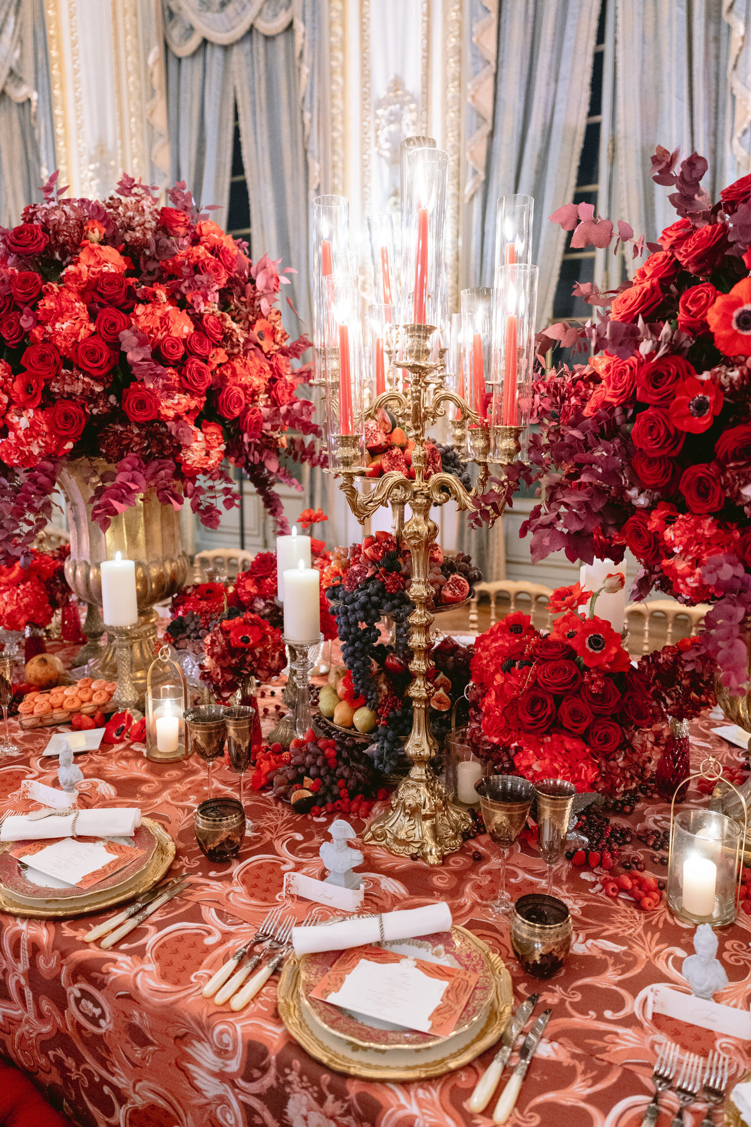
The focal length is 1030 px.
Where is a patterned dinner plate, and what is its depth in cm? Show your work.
Position in the image: (398, 1036)
Edge pixels: (311, 1013), (491, 968)
Size in the image = √((491 − 311)² + (1013 − 968)²) = 186 px
Physical size ≈ 23.4 cm
Depth = focal length × physical size / size in the image = 1030 × 23.4 / 186 = 129.6 cm
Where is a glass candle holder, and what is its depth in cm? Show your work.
Position in the image: (511, 355)
Edge pixels: (504, 461), (521, 265)
Size in the image = √((521 − 504)² + (461 − 265)²) = 197 px
Physical size ≈ 30.0 cm
Depth = focal length × physical size / size in the image = 1030 × 30.0 / 197 = 156.9 cm
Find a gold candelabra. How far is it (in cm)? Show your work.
Position in the image: (420, 411)
Edge pixels: (420, 325), (429, 861)
Size in the image = √((429 − 420)² + (861 − 325)²) = 536 px
Physical size ≈ 85.3 cm
Depth = focal length × physical size / size in the image = 1030 × 85.3 / 536 = 163.9 cm
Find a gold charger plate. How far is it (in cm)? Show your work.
Position in the image: (378, 1057)
Edge pixels: (293, 1035), (502, 1030)
Size in the image = √((502 − 293)² + (1035 − 1030)²) = 209 px
Physical size ≈ 25.1 cm
Depth = focal length × physical size / size in the image = 1030 × 25.1 / 209 = 123.7 cm
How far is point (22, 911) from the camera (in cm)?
149.0
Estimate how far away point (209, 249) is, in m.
2.142
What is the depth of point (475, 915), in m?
1.496
